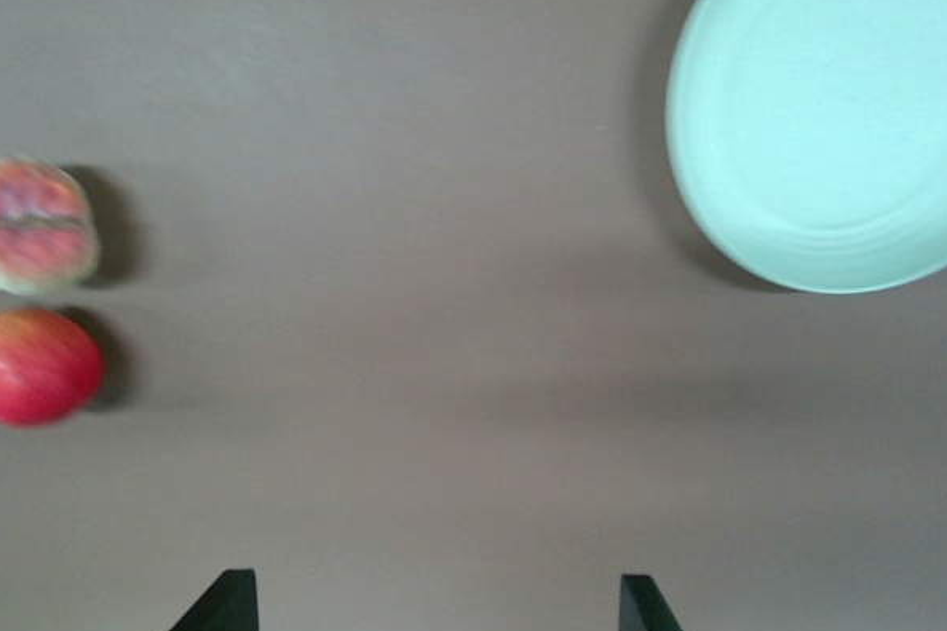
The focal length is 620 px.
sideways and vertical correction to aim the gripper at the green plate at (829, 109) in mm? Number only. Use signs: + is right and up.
(219, 187)

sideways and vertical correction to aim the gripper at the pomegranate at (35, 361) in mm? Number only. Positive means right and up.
(-268, 35)

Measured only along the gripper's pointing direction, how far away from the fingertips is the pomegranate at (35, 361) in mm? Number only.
227

